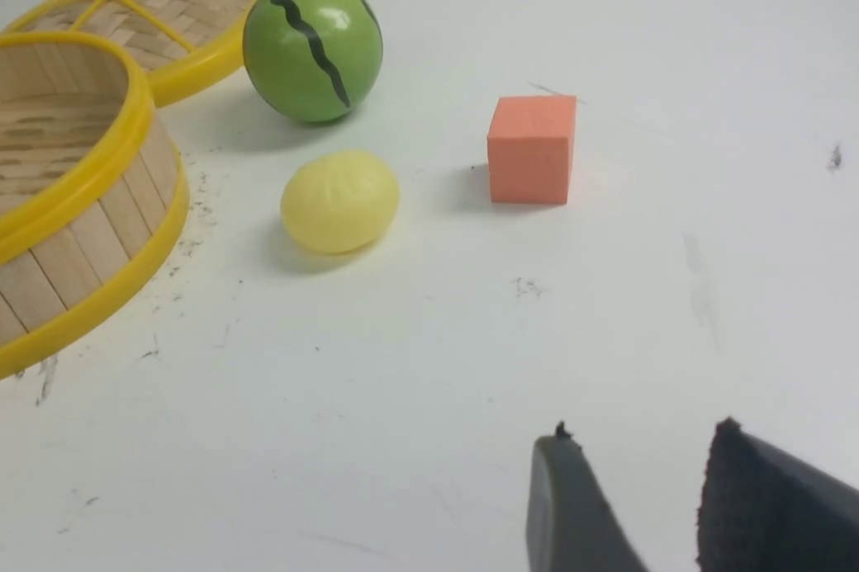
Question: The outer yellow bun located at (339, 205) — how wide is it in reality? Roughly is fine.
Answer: 5 centimetres.

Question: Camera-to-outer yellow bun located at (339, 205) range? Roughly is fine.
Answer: 31 centimetres.

